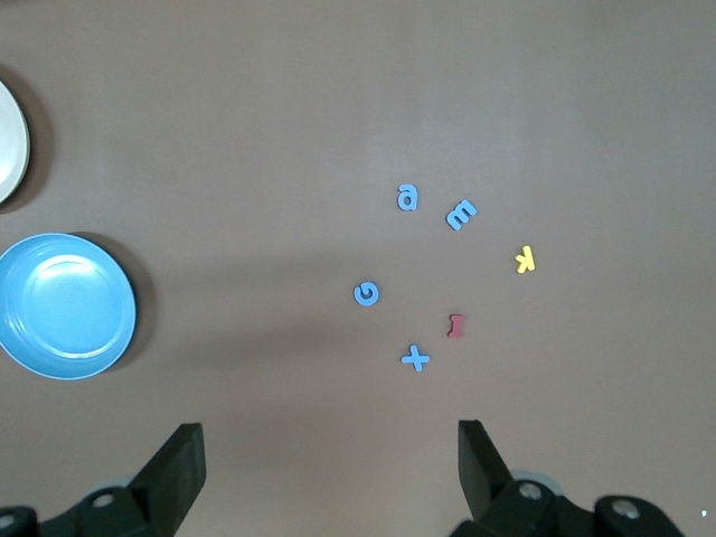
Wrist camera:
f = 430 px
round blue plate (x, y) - [66, 304]
